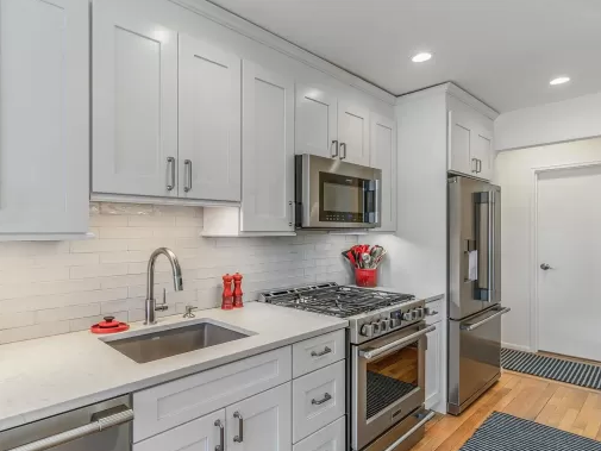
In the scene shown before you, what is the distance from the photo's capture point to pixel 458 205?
3202mm

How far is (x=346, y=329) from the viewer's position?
223 cm

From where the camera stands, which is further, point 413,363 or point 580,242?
point 580,242

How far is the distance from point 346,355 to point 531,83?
2578 millimetres

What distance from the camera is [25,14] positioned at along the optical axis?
1301mm

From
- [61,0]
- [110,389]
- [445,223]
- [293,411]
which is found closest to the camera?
[110,389]

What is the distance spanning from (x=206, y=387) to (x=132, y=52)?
138 cm

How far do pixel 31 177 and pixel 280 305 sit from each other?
5.26ft

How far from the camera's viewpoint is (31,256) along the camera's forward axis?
63.0 inches

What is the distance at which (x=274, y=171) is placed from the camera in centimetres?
232

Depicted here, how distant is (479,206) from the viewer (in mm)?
3474

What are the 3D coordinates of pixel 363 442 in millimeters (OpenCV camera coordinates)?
(325, 1168, 2257)

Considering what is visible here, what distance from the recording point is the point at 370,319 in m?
2.33

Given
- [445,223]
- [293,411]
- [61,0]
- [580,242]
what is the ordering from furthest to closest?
[580,242], [445,223], [293,411], [61,0]

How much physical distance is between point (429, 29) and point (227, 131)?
1281 mm

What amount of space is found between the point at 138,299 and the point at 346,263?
1945mm

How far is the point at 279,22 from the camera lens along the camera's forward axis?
2.19 meters

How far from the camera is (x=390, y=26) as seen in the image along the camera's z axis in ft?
7.57

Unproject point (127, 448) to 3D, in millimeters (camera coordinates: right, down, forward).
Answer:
(-552, 710, 1235)

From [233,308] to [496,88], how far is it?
8.91ft

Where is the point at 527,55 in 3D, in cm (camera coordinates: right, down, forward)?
(143, -109, 280)

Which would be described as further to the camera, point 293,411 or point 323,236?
point 323,236

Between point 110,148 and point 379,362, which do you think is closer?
point 110,148
